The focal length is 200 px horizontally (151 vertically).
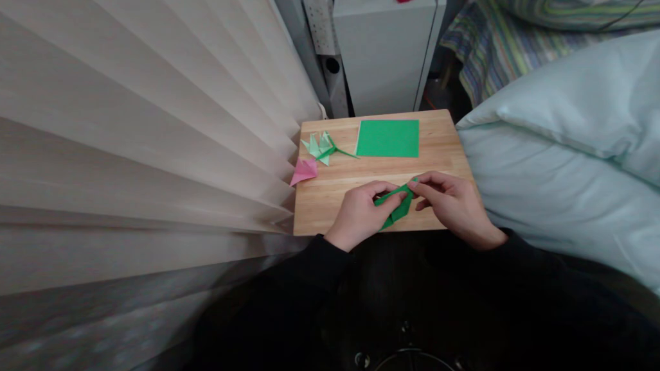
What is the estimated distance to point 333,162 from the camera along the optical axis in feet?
1.66

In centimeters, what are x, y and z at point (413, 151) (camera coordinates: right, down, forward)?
(20.1, -10.7, 46.2)

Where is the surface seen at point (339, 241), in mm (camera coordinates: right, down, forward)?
(12, 90, 246)

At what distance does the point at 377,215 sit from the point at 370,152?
0.943 ft

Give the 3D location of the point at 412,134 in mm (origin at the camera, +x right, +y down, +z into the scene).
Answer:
(208, -170, 485)

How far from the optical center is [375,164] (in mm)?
475

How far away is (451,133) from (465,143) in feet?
0.17

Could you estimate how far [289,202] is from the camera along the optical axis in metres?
0.52

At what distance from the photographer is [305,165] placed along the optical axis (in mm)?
483

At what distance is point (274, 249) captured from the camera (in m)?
0.49

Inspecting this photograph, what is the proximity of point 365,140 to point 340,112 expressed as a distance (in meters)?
0.48

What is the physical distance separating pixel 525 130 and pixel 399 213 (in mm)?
351

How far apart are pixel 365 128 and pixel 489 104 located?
11.12 inches

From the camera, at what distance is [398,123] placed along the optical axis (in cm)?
50.9

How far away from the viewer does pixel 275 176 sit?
1.426ft

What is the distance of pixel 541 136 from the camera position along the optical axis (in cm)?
31.8

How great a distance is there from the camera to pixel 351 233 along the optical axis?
0.25 metres

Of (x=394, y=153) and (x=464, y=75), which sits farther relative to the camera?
(x=464, y=75)

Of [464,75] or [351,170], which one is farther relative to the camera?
[464,75]

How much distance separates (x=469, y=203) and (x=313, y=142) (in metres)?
0.39
